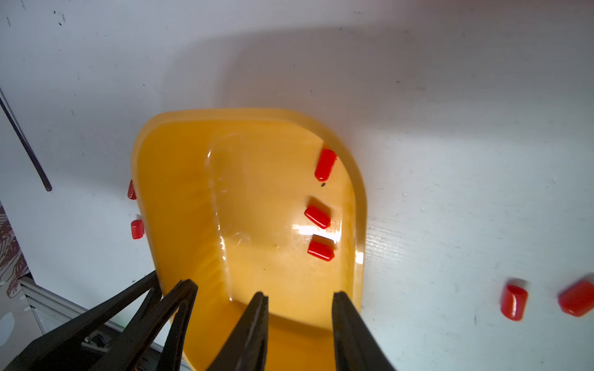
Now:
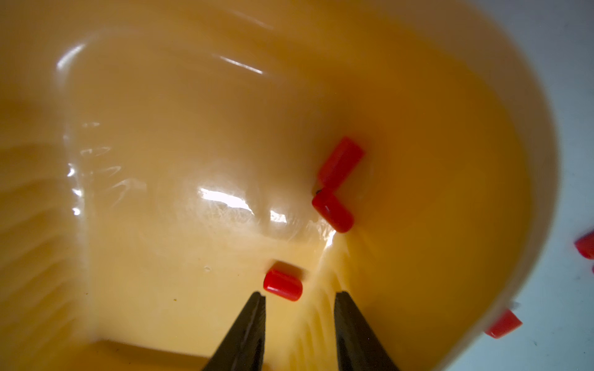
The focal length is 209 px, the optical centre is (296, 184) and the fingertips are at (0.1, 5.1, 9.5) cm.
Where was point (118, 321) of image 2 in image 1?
[240, 291]
